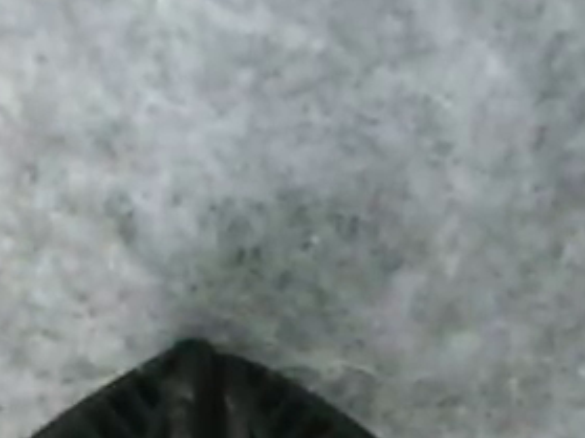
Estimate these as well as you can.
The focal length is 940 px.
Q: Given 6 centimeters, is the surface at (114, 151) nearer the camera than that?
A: No.
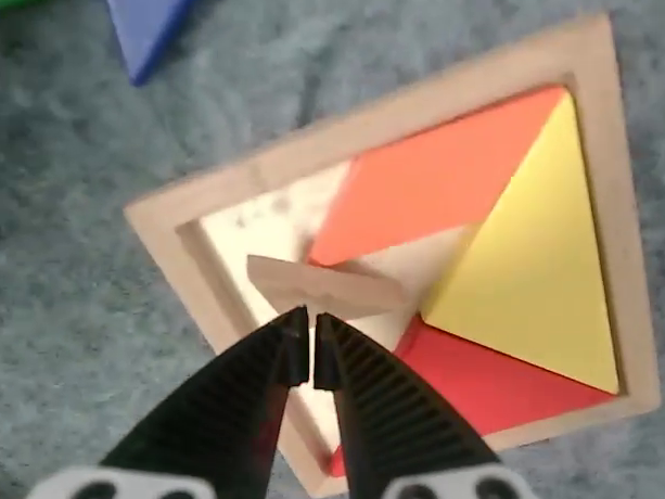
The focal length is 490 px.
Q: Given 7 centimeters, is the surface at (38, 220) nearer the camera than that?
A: No.
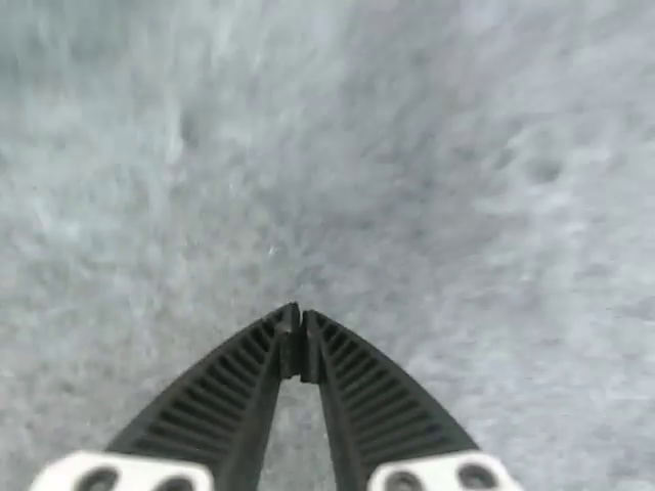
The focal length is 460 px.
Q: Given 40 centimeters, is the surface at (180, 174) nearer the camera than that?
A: Yes.
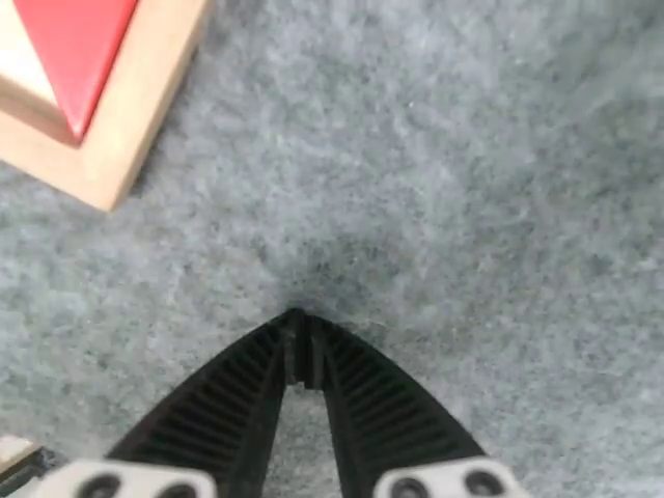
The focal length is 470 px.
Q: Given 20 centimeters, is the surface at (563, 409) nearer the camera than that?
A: Yes.
